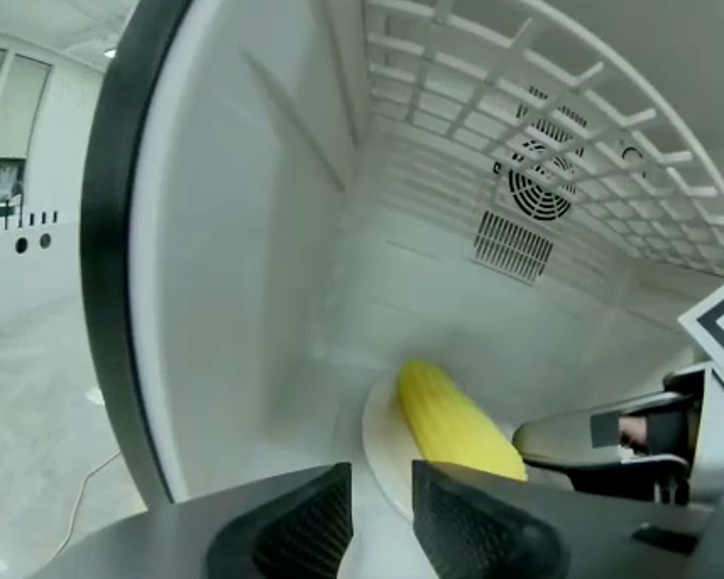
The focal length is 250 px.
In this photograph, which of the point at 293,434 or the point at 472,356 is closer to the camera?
the point at 293,434

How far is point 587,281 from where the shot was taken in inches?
9.27

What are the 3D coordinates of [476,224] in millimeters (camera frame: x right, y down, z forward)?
(110, -67, 240)

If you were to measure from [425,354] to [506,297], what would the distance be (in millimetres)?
110

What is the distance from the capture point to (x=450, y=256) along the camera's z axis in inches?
9.81

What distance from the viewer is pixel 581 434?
0.329 ft

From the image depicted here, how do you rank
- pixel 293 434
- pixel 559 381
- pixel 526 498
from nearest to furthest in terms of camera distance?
pixel 526 498
pixel 293 434
pixel 559 381

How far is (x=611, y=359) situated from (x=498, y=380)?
13.6cm

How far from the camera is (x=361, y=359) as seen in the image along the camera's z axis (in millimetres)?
282

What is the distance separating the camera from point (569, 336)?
25.1cm

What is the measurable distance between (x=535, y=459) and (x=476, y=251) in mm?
193

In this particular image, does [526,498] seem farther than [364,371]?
No

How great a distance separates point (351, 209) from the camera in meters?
0.24

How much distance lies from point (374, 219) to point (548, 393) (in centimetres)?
30.4

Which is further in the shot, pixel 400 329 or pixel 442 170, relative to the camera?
pixel 400 329

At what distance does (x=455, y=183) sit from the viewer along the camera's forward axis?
0.760 feet

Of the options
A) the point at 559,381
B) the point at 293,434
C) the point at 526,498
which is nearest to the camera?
the point at 526,498

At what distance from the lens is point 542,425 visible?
128 mm

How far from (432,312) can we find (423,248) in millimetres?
67

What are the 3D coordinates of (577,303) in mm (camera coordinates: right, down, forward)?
(247, 6, 242)

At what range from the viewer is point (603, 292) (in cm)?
23.4

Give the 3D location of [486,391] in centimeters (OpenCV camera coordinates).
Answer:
(15.6, 12.4, 28.1)
